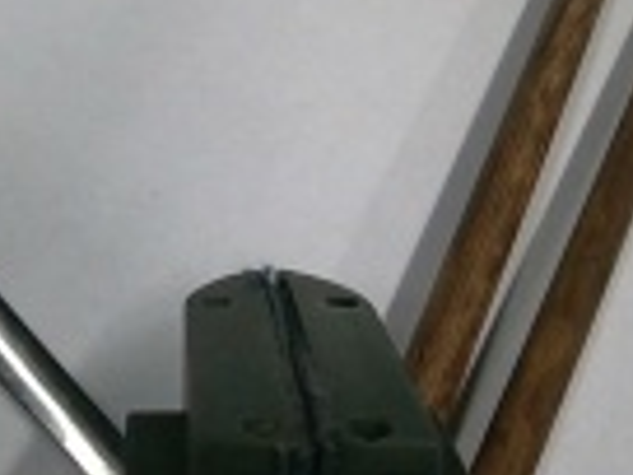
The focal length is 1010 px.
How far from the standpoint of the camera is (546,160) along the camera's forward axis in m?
0.137

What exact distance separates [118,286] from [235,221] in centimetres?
1.7

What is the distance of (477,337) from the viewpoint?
0.125 m

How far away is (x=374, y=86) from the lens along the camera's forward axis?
0.449ft

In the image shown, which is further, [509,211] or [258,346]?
[509,211]

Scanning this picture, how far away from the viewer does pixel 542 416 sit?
121mm

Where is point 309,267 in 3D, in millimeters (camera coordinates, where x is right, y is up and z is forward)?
(-1, -4, 125)

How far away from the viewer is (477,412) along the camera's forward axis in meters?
0.122

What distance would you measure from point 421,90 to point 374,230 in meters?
0.022

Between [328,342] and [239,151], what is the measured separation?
0.154ft

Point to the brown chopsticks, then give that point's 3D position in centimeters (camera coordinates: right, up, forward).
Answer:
(546, 114), at (2.9, 1.6, 13.8)

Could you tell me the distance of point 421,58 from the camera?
0.458 feet

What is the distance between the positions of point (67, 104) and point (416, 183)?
4.6cm

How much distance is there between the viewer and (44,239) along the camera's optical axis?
0.395 feet

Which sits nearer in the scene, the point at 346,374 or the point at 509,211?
the point at 346,374

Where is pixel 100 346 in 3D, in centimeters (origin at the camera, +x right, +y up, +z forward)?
(-2.6, -1.3, 11.6)

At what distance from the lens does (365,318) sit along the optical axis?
0.093 meters

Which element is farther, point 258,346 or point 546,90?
point 546,90
